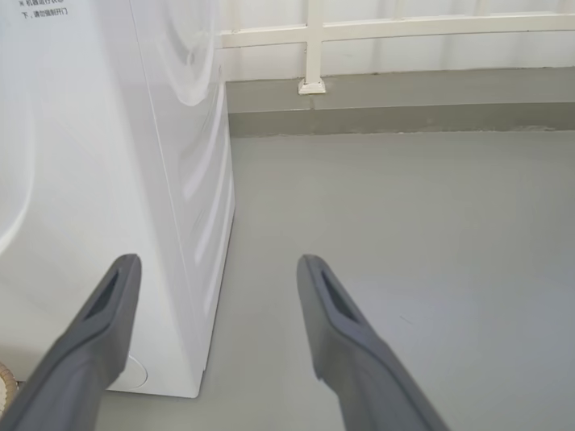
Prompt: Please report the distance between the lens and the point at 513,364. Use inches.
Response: approx. 20.7 inches

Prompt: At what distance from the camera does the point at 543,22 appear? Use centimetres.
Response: approx. 97.5 centimetres

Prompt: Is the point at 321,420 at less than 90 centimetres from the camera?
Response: yes

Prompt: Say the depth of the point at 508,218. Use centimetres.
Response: approx. 74.1 centimetres

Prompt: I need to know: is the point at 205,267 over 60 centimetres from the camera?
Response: no

